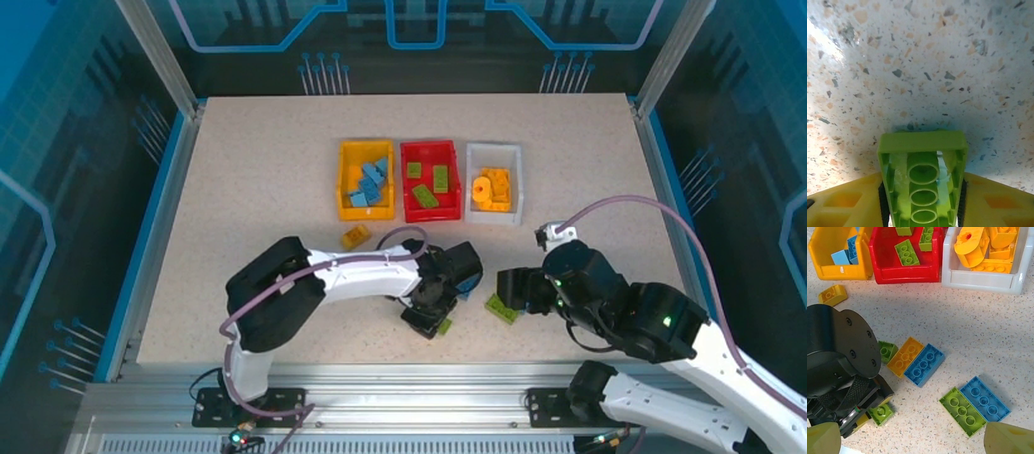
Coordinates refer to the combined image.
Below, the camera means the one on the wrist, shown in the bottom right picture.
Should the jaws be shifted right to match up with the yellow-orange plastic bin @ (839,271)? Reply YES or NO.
NO.
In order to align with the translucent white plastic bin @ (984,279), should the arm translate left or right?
That's right.
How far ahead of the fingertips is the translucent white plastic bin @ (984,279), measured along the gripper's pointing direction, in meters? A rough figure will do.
Estimated 0.26 m.
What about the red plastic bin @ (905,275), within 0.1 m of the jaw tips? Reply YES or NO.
NO.
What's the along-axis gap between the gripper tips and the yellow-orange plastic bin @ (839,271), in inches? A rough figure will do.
Around 15 in to go.
